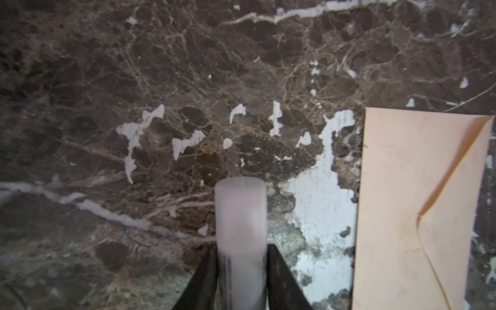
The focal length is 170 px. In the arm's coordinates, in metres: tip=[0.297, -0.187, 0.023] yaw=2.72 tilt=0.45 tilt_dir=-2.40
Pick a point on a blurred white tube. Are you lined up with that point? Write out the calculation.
Blurred white tube: pixel (240, 209)
Where the gripper would land: (239, 255)
Gap right in the picture ≈ -0.002 m
Gap up in the picture ≈ 0.029 m
Picture right, in the arm's axes = (cos(yaw), sin(yaw)) = (cos(2.72), sin(2.72)) = (-0.912, 0.409)
Picture up, in the arm's axes = (-sin(yaw), cos(yaw)) = (-0.409, -0.912)
Move = gap right * picture right + gap up * picture up = -0.002 * (-0.912, 0.409) + 0.029 * (-0.409, -0.912) = (-0.010, -0.027) m
New position = tip + move = (0.297, -0.187) + (-0.010, -0.027) = (0.287, -0.214) m
Length of the move = sqrt((-0.010)^2 + (-0.027)^2) = 0.029 m
Lined up (within 0.02 m)? 0.029 >= 0.02, so no
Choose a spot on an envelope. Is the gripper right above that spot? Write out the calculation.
Envelope: pixel (397, 188)
Where the gripper would land: (239, 255)
Gap right in the picture ≈ 0.120 m
Gap up in the picture ≈ 0.026 m
Picture right, in the arm's axes = (cos(yaw), sin(yaw)) = (cos(2.72), sin(2.72)) = (-0.912, 0.409)
Picture up, in the arm's axes = (-sin(yaw), cos(yaw)) = (-0.409, -0.912)
Move = gap right * picture right + gap up * picture up = 0.120 * (-0.912, 0.409) + 0.026 * (-0.409, -0.912) = (-0.120, 0.025) m
New position = tip + move = (0.297, -0.187) + (-0.120, 0.025) = (0.177, -0.162) m
Length of the move = sqrt((-0.120)^2 + 0.025^2) = 0.123 m
Lined up (within 0.02 m)? 0.123 >= 0.02, so no
